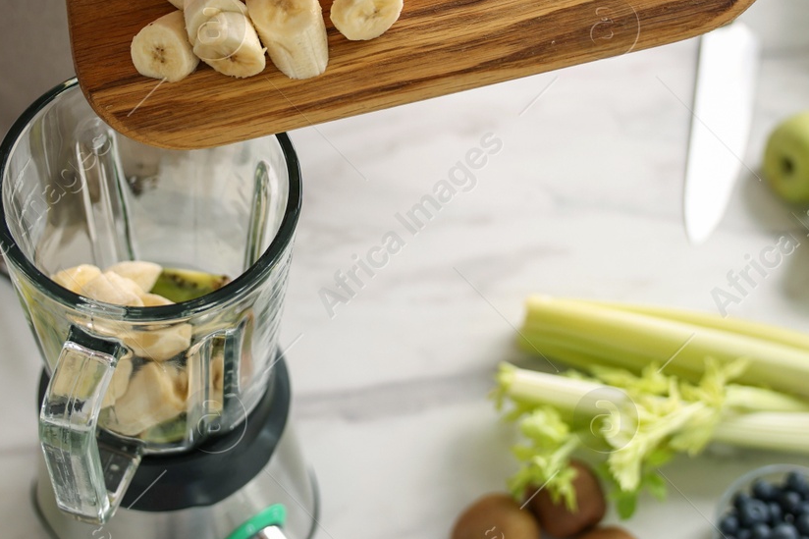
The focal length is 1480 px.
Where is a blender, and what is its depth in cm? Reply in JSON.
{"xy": [161, 367], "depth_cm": 70.7}
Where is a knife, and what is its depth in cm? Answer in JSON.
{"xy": [719, 125], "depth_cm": 101.8}
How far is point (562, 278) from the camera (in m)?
0.962
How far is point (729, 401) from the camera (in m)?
0.880
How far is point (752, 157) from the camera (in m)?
1.009
